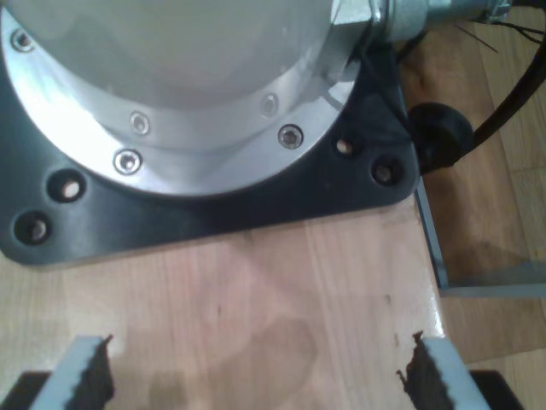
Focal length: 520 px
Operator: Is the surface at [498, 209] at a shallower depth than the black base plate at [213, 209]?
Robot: no
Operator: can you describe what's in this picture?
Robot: a round silvery metal base with screws sits on a black plate on a light wooden table, with a cable at the right and two gripper fingers at the bottom edge.
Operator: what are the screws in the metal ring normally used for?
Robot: fastening parts together
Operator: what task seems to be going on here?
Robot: none that's clear, the gripper isn't holding anything
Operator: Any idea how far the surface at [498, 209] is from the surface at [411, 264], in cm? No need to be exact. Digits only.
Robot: 91
